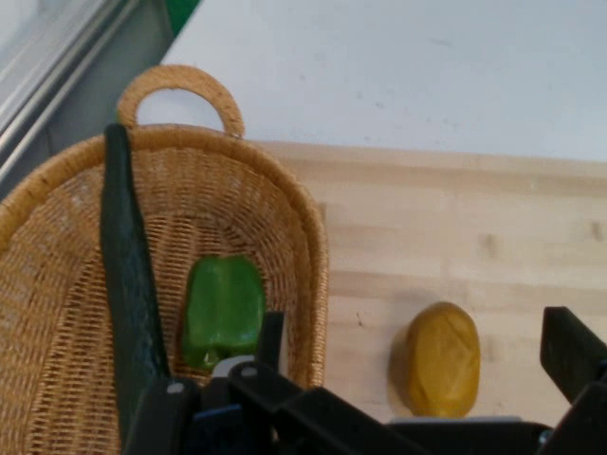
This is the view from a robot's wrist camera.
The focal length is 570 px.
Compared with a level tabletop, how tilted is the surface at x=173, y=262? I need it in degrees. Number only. 4
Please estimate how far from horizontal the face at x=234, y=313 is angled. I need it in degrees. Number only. 3
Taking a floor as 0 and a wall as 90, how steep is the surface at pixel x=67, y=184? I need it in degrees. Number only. 77
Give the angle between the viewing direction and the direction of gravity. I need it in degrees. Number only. 32
